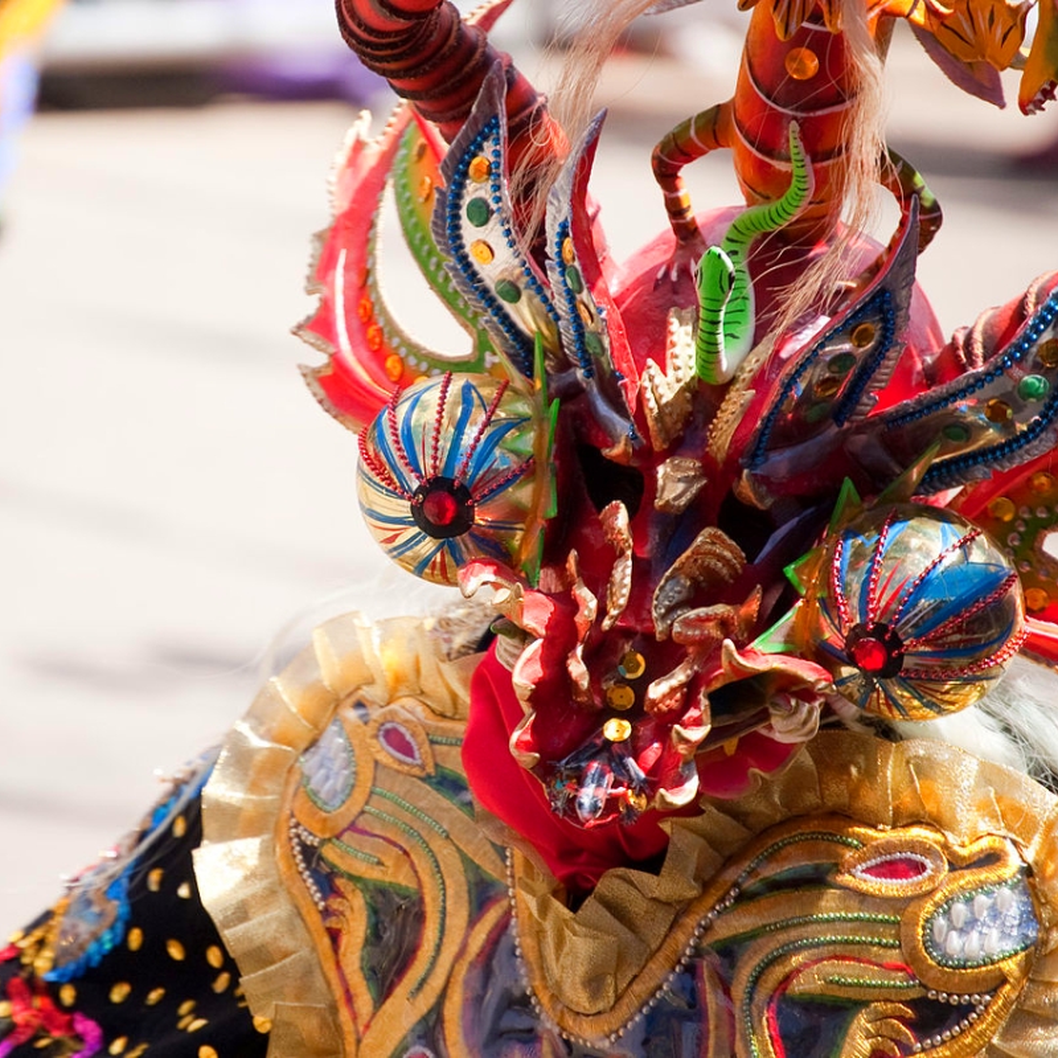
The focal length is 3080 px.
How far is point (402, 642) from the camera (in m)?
1.90
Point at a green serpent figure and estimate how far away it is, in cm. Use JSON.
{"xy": [734, 275], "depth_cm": 163.1}
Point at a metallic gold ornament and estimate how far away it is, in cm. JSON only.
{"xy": [450, 475], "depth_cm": 166.7}
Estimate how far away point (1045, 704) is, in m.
1.81
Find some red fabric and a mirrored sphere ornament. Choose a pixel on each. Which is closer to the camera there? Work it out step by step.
Red fabric: pixel (561, 832), depth: about 176.4 cm
Mirrored sphere ornament: pixel (914, 612), depth: about 158.1 cm
Compare the depths: 158.1 < 176.4
Closer: mirrored sphere ornament
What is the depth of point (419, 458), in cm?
167.5
